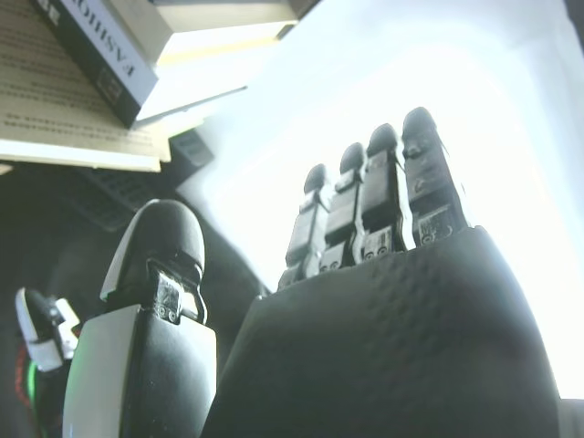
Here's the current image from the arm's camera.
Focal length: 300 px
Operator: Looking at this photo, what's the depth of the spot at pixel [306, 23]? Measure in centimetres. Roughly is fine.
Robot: About 40 centimetres
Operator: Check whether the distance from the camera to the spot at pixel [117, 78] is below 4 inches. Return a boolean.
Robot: False
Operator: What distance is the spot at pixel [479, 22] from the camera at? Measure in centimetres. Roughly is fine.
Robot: About 32 centimetres
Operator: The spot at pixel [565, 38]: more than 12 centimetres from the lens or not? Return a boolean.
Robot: True
